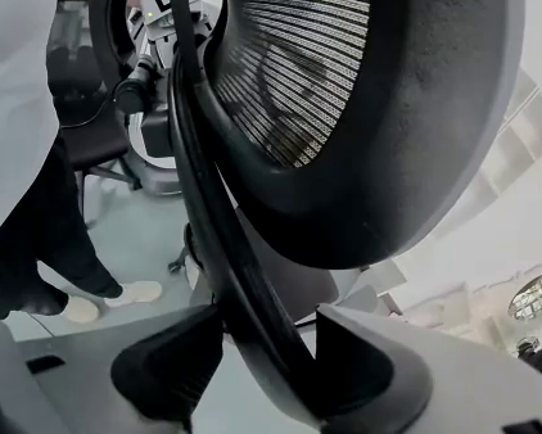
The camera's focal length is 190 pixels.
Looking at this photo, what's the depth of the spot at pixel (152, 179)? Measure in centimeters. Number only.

103.1

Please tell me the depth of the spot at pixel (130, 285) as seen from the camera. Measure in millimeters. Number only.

798

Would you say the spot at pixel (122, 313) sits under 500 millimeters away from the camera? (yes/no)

no

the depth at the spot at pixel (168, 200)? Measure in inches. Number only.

44.7

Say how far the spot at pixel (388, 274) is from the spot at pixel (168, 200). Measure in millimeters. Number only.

1436

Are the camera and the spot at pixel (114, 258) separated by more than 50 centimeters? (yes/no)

yes

